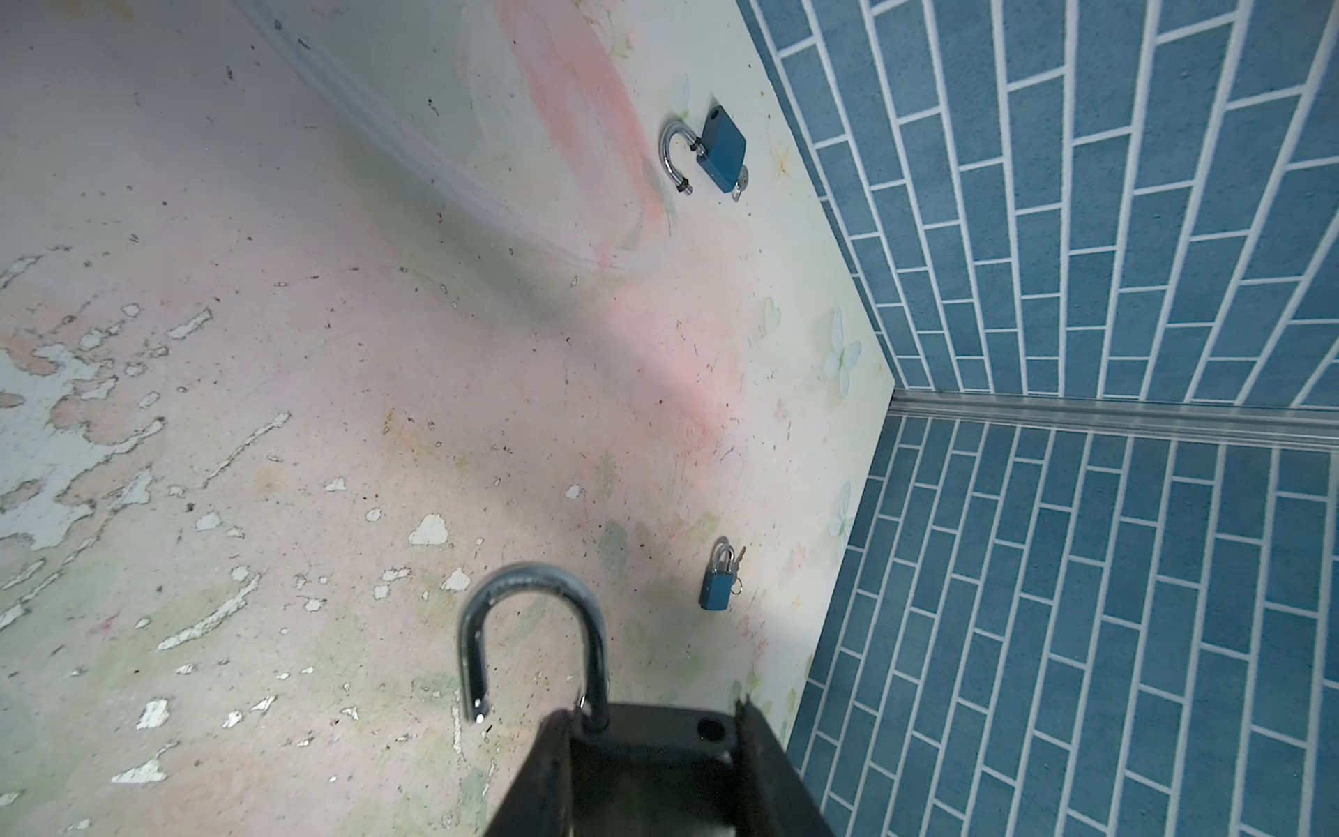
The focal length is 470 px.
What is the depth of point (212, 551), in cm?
20.6
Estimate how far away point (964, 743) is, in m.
0.62
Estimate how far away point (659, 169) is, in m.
0.36
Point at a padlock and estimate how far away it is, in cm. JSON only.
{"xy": [722, 565], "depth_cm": 49.4}
